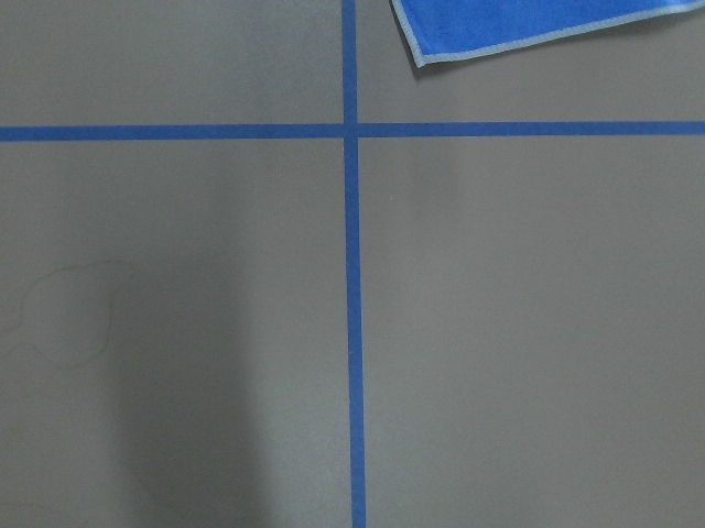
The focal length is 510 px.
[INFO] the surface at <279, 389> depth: 36 cm.
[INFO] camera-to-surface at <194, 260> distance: 36 cm.
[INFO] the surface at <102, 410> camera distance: 35 cm.
